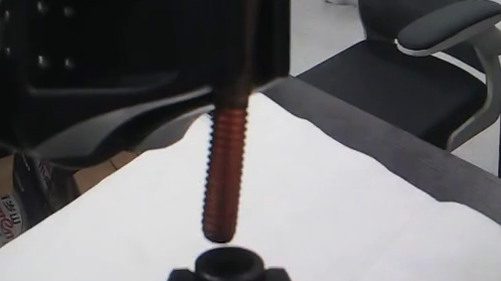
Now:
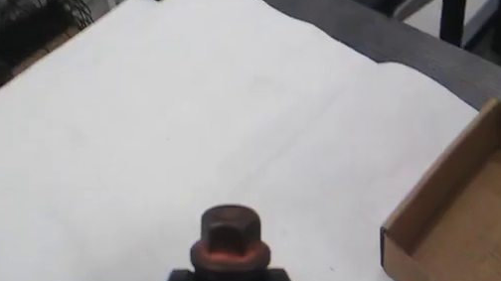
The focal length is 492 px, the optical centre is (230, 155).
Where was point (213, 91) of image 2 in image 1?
[271, 219]
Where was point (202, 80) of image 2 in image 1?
[261, 207]
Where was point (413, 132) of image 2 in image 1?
[479, 279]
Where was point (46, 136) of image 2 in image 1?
[109, 254]
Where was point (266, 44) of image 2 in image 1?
[325, 174]
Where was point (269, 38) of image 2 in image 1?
[328, 168]
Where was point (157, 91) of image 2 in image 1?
hidden
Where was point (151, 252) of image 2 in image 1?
out of view
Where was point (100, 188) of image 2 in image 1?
out of view
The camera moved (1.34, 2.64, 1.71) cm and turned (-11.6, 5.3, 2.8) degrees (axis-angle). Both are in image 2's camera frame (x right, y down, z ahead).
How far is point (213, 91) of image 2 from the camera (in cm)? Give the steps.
Same point in image 1: (271, 219)
Lens distortion: small
Corrected for the turn = (271, 219) rotated by (11.6, -5.3, -2.8) degrees = (226, 118)
Disparity in y = 118 - 91 = 27 px
Pixels from centre = 118 - 155 = -37 px
Depth = (focal length * move down - pixels from centre * move ahead) / disparity = (492 * 2.64 - (-37) * 1.71) / 27 = (1298.88 - (-63.27)) / 27 = 1362.15 / 27 = 50.5 cm
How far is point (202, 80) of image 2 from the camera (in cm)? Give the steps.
Same point in image 1: (261, 207)
Lens distortion: small
Corrected for the turn = (261, 207) rotated by (11.6, -5.3, -2.8) degrees = (215, 107)
Disparity in y = 107 - 80 = 27 px
Pixels from centre = 107 - 155 = -48 px
Depth = (focal length * move down - pixels from centre * move ahead) / disparity = (492 * 2.64 - (-48) * 1.71) / 27 = (1298.88 - (-82.08)) / 27 = 1380.96 / 27 = 51.1 cm
